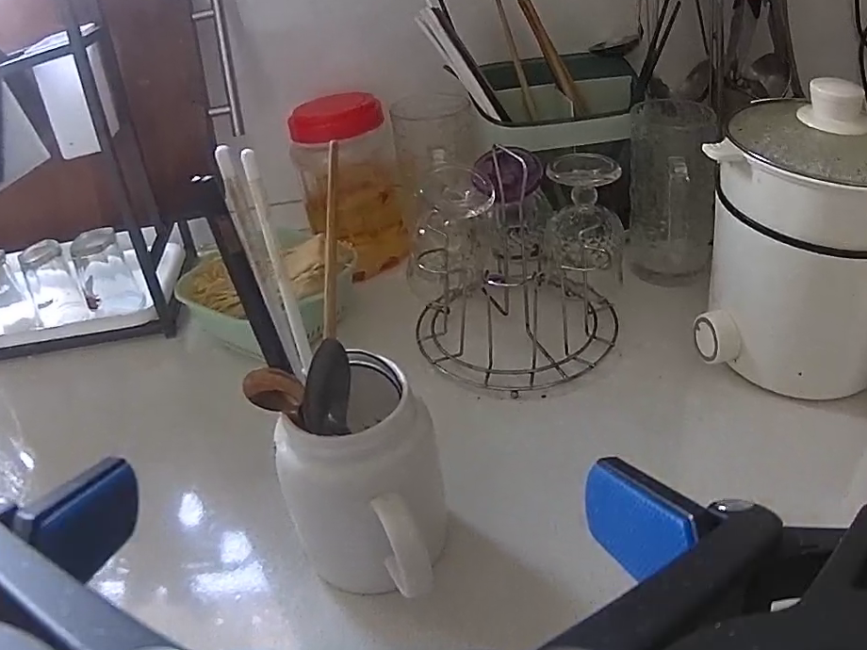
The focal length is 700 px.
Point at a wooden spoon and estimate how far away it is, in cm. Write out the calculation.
Location: (272, 391)
Endpoints: (244, 378), (300, 401)
Span in pixels = √((300 - 244)² + (401 - 378)²) = 61 px
True span ≈ 3.0 cm
Distance from the camera = focal length · true span / span in pixels = 700 · 3.0 / 61 = 34.4 cm
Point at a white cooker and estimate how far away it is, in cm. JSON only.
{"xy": [819, 242], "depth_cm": 37.7}
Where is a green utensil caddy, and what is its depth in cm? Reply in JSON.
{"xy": [550, 91], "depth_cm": 64.0}
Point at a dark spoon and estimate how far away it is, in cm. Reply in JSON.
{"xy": [326, 386], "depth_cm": 33.4}
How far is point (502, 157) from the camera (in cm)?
54.5
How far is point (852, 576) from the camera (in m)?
0.063
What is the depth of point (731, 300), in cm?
46.2
